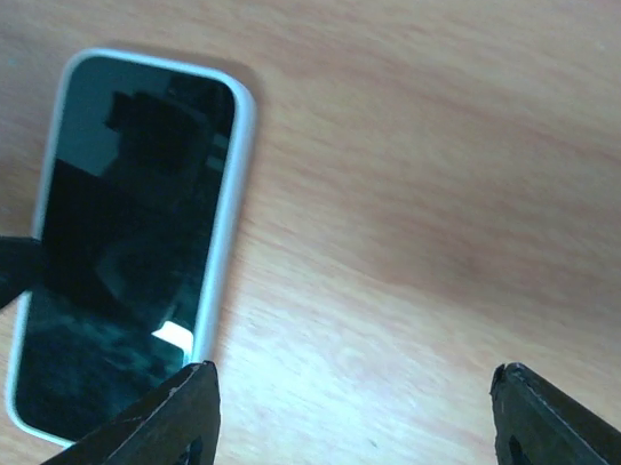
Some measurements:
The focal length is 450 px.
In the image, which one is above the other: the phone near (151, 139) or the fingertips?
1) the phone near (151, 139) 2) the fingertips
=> 1
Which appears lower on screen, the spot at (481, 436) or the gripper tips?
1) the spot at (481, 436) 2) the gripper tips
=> 1
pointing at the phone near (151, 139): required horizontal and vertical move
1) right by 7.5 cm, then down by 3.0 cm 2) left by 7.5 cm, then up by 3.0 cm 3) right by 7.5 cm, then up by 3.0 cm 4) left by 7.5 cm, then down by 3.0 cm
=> 2
